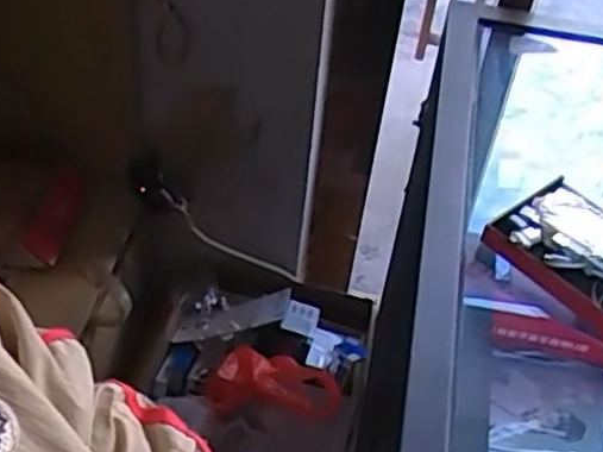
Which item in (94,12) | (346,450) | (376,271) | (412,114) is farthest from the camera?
(412,114)

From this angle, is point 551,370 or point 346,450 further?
point 346,450

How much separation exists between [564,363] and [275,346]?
0.491 m

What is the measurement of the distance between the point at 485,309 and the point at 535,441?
151 mm

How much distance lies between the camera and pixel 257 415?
3.991 feet

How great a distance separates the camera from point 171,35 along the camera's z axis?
1048mm

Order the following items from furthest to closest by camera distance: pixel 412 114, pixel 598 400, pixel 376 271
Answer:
1. pixel 412 114
2. pixel 376 271
3. pixel 598 400

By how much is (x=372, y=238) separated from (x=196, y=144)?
84.5 cm

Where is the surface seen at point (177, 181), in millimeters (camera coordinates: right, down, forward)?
(-176, -63, 1175)

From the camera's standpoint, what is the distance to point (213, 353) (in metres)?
1.264

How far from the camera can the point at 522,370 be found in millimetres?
915

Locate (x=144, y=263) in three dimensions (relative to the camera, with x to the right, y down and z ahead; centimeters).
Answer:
(-24.2, 5.8, 126.3)

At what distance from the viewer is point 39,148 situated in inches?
45.43

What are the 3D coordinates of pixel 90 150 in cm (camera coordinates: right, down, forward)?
(-29.1, -10.4, 114.3)

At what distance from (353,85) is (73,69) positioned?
0.540 metres

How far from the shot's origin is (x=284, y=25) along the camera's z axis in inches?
43.93

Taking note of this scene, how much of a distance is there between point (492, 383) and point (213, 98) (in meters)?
0.522

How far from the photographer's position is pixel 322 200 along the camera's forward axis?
1.514m

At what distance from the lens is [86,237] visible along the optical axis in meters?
1.224

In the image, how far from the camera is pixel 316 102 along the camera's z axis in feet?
3.780

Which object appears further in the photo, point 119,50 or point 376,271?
point 376,271

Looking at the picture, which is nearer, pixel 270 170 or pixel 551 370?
pixel 551 370

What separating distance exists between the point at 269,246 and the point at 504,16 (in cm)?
52.3
